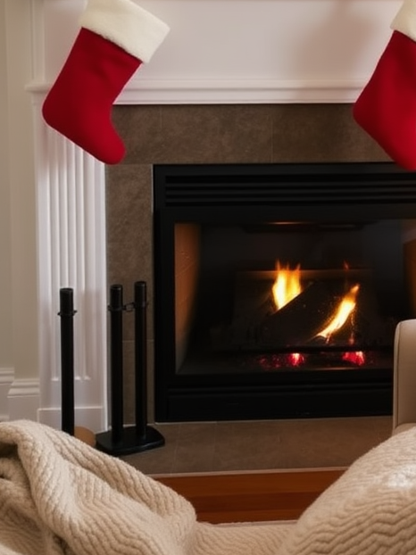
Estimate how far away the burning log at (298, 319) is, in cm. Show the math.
Edges: (268, 350), (349, 288)
Real size ~ 30.2 cm
Size in the image = sqrt((349 - 268)**2 + (350 - 288)**2) = 102 px
Focal length ~ 1120 px
Distance = focal length * real size / size in the image = 1120 * 30.2 / 102 = 331.6 cm
